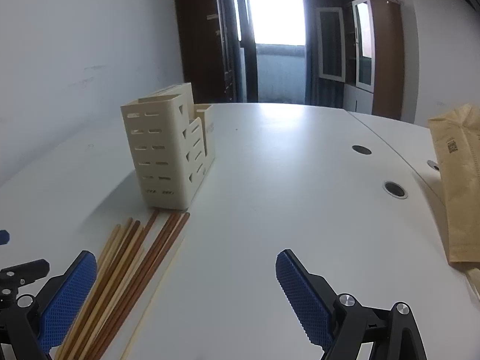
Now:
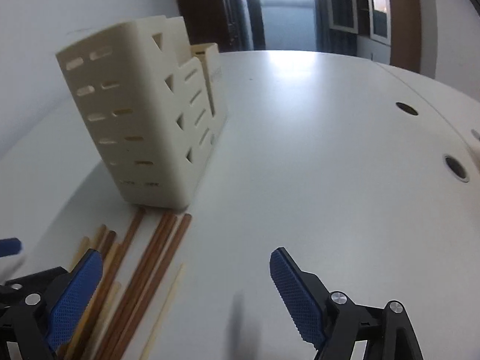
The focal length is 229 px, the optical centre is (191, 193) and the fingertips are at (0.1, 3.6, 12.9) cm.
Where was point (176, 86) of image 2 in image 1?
[187, 135]
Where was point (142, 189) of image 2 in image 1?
[159, 195]
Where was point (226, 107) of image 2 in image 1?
[215, 150]
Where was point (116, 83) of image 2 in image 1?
[157, 131]
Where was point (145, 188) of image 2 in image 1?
[162, 195]
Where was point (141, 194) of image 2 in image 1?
[157, 199]
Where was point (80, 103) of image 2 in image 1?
[131, 138]
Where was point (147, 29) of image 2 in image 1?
[177, 103]
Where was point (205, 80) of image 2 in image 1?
[202, 132]
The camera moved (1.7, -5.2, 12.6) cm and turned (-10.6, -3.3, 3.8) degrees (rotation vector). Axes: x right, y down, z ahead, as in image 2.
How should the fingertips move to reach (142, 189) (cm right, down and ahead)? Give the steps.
In image 1: (159, 195)
Lens distortion: small
Corrected for the turn = (159, 195) rotated by (10.6, 3.3, -3.8) degrees = (171, 154)
Shift in y = 154 - 189 = -35 px
Pixels from centre = 154 - 193 = -39 px
Depth = (focal length * move down - pixels from centre * move ahead) / shift = (229 * (-5.2) - (-39) * 12.6) / (-35) = (-1190.8 - (-491.4)) / (-35) = -699.4 / (-35) = 20.0 cm
Right of the camera = (x - centre x) * depth / focal length = (142 - 191) * 20.0 / 229 = -4.3 cm
Down from the camera = (y - centre y) * depth / focal length = (189 - 193) * 20.0 / 229 = -0.3 cm
Offset = (right, down, depth) - fingertips = (-4.3, -0.3, 20.0) - (0.1, 3.6, 12.9) = (-4.4, -3.9, 7.1) cm
Would the fingertips close on that exact spot? no
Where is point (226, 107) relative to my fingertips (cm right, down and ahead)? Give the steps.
In image 1: (215, 150)
Lens distortion: small
Corrected for the turn = (215, 150) rotated by (10.6, 3.3, -3.8) degrees = (226, 101)
Shift in y = 101 - 107 = -6 px, too small to triangulate
Depth by eye ~ 32.5 cm
Right of the camera ~ 5.3 cm
Down from the camera ~ -13.0 cm
Offset = (right, down, depth) - fingertips = (5.3, -13.0, 32.5) - (0.1, 3.6, 12.9) = (5.2, -16.6, 19.6) cm
Would the fingertips close on that exact spot? no
